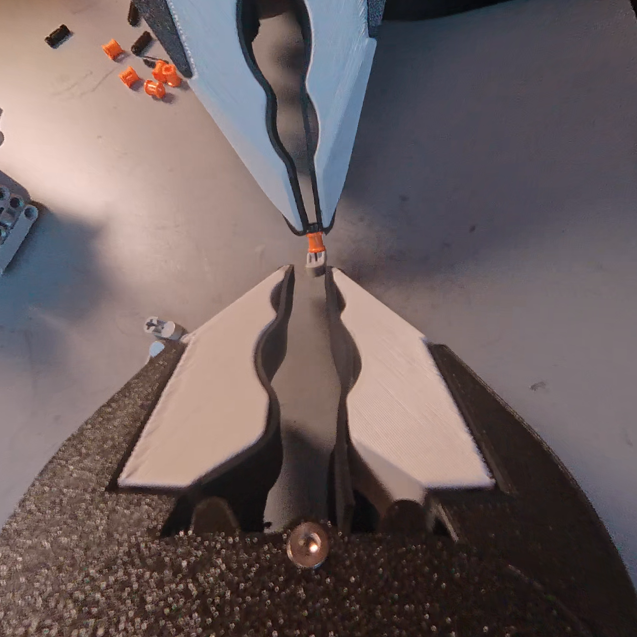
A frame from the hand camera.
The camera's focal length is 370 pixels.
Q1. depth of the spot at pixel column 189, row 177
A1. 184 millimeters

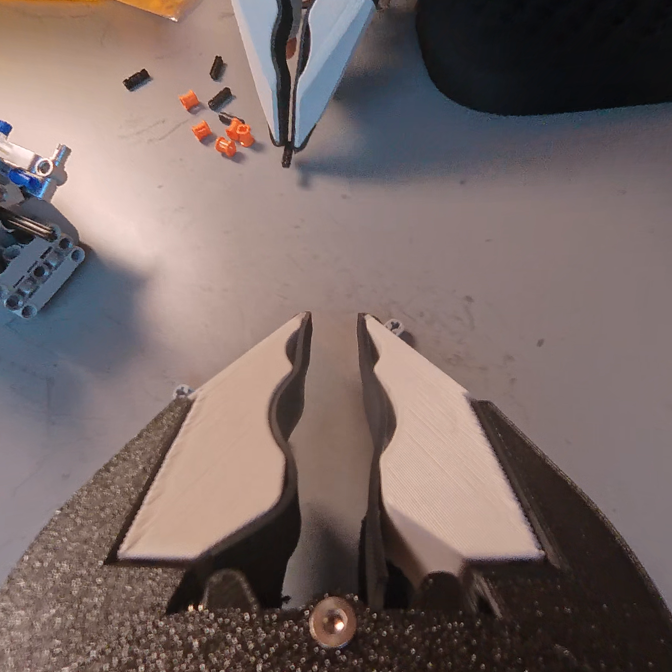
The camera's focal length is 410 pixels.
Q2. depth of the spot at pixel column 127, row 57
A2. 260 millimeters

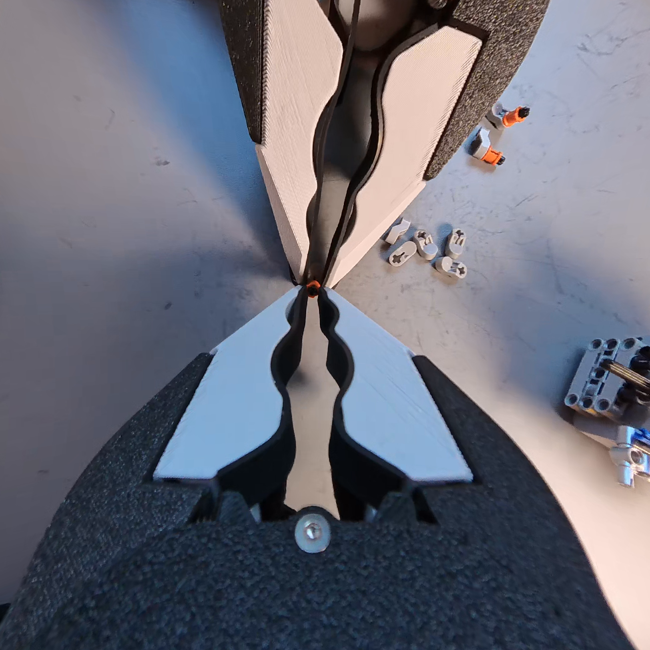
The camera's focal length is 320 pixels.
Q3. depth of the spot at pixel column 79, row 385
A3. 146 millimeters

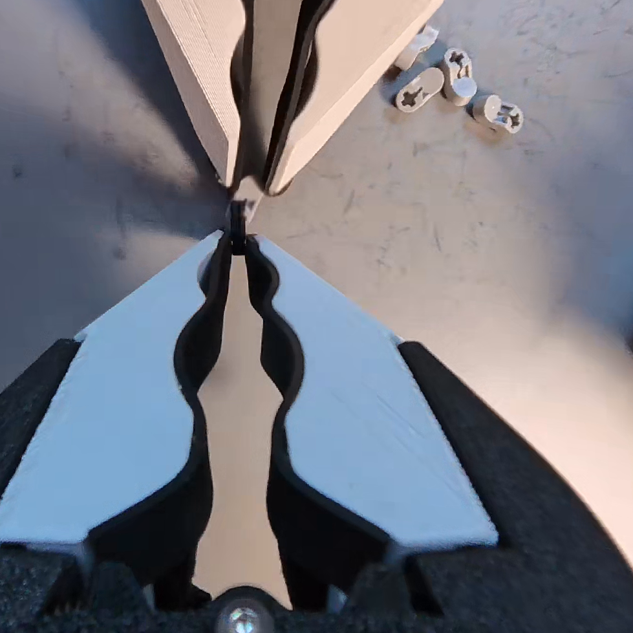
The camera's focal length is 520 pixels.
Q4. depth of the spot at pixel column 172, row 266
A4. 114 millimeters

